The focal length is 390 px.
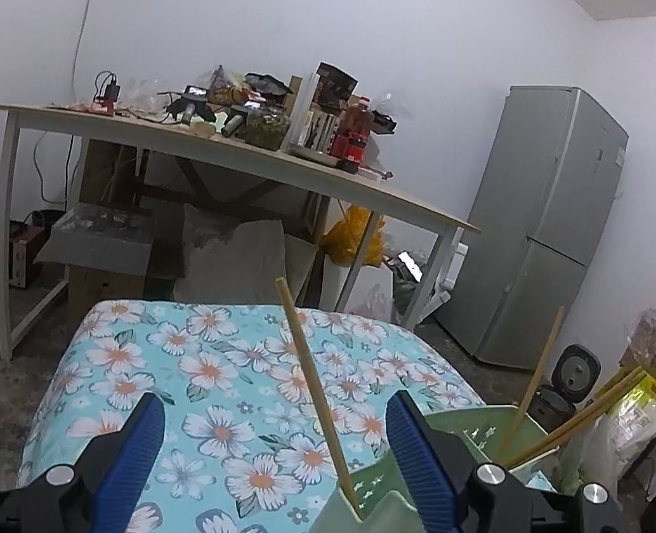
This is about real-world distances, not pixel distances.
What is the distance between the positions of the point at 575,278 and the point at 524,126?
0.939 metres

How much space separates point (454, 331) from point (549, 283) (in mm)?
656

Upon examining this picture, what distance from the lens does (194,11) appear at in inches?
67.08

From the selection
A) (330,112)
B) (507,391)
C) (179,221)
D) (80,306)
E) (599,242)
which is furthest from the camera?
(599,242)

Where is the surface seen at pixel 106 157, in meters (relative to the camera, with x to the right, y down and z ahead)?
(-0.867, -0.462, 1.342)

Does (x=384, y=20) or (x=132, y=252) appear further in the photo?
(x=384, y=20)

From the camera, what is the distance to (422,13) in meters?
1.956

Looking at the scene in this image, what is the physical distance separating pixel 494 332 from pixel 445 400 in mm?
1672

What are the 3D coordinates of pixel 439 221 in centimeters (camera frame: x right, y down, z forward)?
(27.4, -11.3, 92.4)

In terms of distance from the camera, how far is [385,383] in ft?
1.742

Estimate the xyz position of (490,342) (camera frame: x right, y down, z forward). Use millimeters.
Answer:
(924, 403, 2031)

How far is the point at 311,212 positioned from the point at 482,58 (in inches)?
61.18

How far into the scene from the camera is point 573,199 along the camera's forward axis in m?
1.822

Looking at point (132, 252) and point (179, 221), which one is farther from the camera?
point (179, 221)

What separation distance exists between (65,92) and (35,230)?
3.179 ft

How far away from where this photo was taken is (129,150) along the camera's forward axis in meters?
1.501

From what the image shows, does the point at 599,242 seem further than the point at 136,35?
Yes

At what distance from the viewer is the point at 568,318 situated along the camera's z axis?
86.29 inches

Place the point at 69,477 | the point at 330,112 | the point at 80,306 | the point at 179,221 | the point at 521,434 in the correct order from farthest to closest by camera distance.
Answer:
the point at 330,112 > the point at 179,221 > the point at 80,306 > the point at 521,434 > the point at 69,477

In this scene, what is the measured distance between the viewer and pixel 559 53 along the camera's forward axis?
219.0 centimetres

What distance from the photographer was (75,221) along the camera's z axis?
3.110 ft

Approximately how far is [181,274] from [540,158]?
1904 millimetres

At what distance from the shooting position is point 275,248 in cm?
145.5
